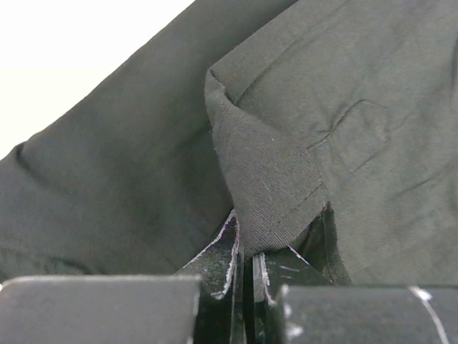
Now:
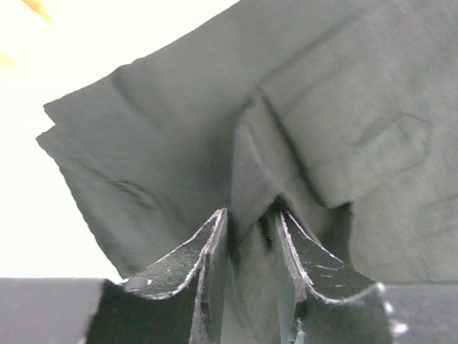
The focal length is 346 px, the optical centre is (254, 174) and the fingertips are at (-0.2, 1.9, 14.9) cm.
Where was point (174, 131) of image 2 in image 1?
[93, 198]
